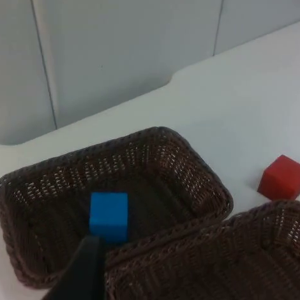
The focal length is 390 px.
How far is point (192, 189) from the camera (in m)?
0.58
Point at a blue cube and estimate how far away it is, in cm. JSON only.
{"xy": [109, 215], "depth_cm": 50.6}
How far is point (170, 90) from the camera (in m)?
0.81
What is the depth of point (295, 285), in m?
0.49
